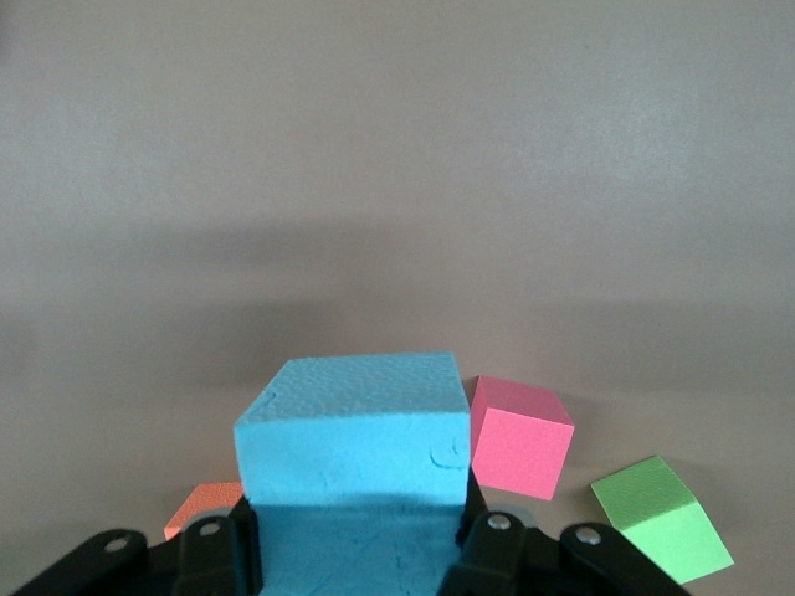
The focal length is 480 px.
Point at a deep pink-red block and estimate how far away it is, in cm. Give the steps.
Location: (519, 433)
Edge pixels: (505, 491), (529, 387)
Size in the image = sqrt((529 - 505)^2 + (491 - 387)^2) = 107 px
Real size: about 7.7 cm
Depth = focal length * real size / size in the image = 480 * 7.7 / 107 = 34.5 cm
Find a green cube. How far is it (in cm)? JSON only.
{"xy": [658, 515], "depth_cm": 32.6}
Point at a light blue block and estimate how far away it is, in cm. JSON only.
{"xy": [354, 428], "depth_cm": 11.2}
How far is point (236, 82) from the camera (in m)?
0.340
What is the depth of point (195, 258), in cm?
37.2
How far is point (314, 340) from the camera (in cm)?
37.9
